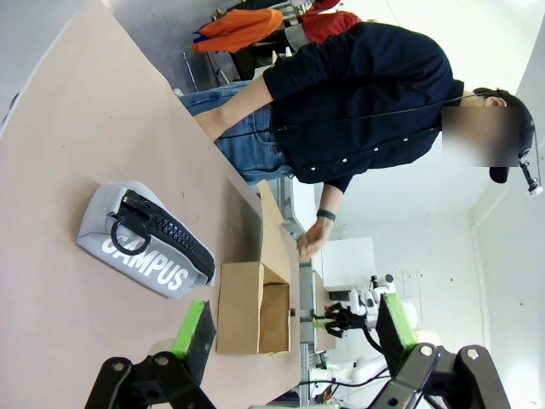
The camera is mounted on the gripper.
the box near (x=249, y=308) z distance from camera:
57.1 cm
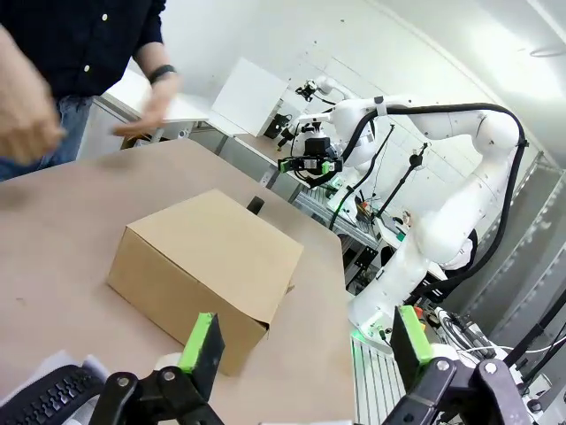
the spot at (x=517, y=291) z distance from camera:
248.1 cm
